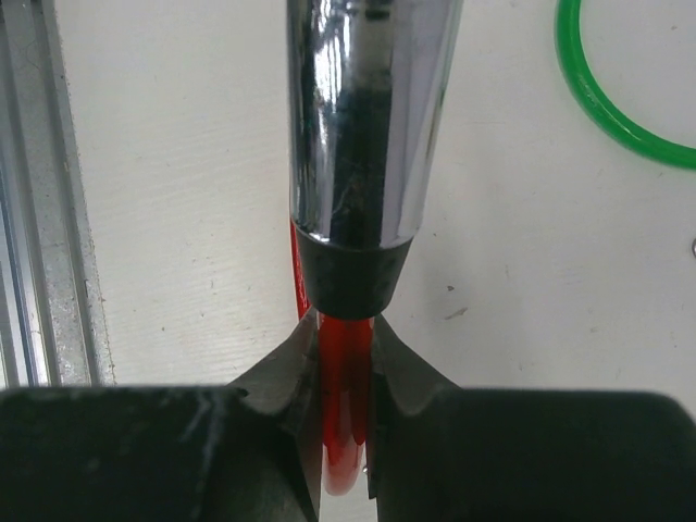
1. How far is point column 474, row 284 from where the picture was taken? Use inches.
10.4
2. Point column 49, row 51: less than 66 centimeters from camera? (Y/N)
Y
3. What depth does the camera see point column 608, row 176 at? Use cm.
26.0
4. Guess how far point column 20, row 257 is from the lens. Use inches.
11.6
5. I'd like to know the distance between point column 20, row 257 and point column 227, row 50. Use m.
0.205
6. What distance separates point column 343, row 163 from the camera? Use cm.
6.5
